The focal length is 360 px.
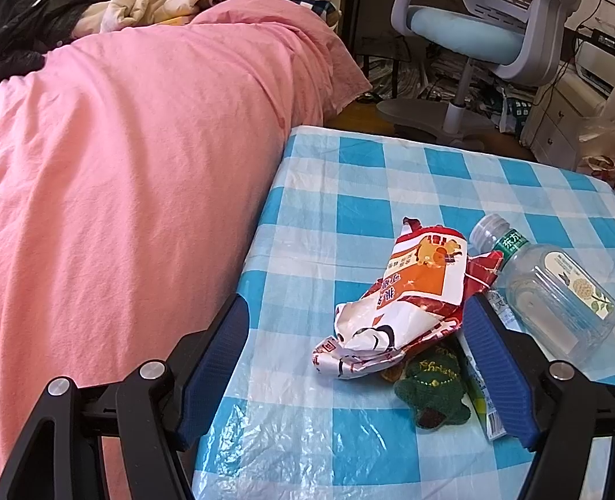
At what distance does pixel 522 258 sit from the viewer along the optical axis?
26.0cm

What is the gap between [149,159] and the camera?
12.11 inches

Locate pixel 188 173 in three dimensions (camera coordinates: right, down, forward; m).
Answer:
(-0.111, -0.068, 0.309)

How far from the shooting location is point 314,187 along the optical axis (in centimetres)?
37.0

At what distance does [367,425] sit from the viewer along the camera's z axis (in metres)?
0.215

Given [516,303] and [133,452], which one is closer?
[133,452]

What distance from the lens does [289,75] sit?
19.52 inches

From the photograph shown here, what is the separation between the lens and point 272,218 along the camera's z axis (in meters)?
0.336

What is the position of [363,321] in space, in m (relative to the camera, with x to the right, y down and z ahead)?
(0.037, 0.048, 0.234)

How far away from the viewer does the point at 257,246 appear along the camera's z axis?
0.313m

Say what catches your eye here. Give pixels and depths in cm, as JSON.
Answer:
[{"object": "checkered table", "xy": [530, 190], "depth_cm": 39.3}]

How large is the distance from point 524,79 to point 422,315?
0.639 meters

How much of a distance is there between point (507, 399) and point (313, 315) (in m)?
0.203

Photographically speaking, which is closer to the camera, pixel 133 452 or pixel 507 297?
pixel 133 452

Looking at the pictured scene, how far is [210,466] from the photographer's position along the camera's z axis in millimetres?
189

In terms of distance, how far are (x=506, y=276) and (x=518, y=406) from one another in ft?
0.798

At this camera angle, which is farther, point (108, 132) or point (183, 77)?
point (183, 77)

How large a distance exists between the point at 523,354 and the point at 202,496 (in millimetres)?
200
